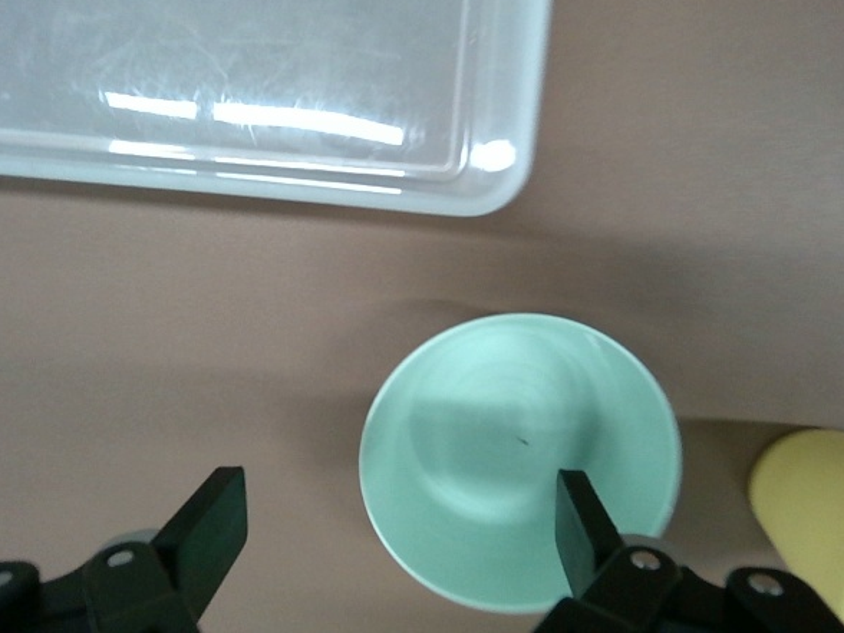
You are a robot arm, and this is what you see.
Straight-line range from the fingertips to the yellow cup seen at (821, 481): 16.7 cm.
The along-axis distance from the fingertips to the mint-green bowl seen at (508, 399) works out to 8.5 cm.
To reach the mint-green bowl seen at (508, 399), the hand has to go right.
